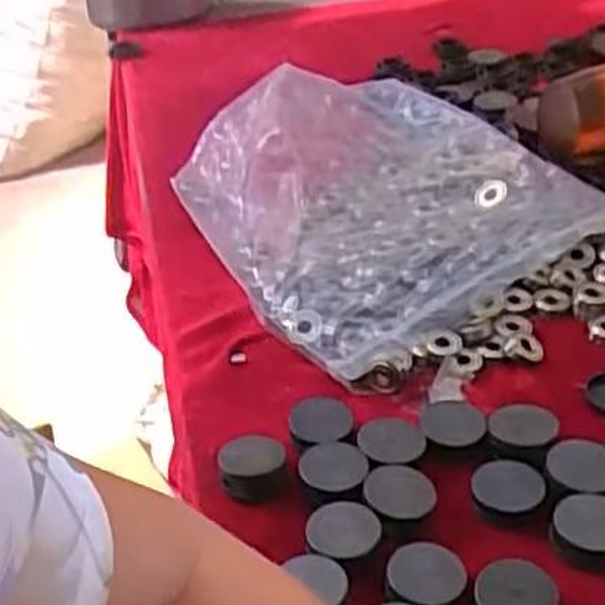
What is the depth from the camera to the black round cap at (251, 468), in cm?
44.2
